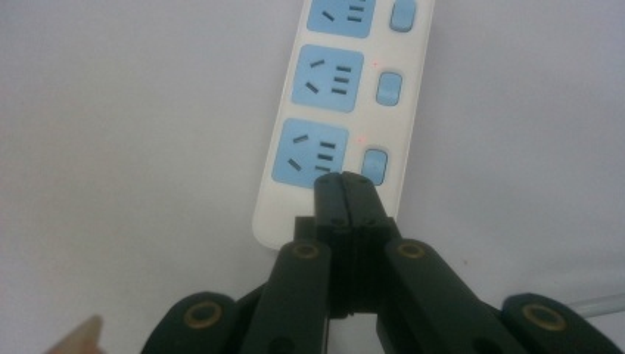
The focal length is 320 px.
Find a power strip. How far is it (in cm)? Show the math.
Location: (353, 84)
Edge pixels: (279, 110), (411, 134)
Apparent size = sqrt((411 - 279)^2 + (134 - 110)^2) = 134 px
Physical size ≈ 6.9 cm
Depth = focal length * physical size / apparent size = 320 * 6.9 / 134 = 16.5 cm
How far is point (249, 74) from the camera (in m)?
0.203
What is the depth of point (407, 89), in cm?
16.5
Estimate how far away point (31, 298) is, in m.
0.193
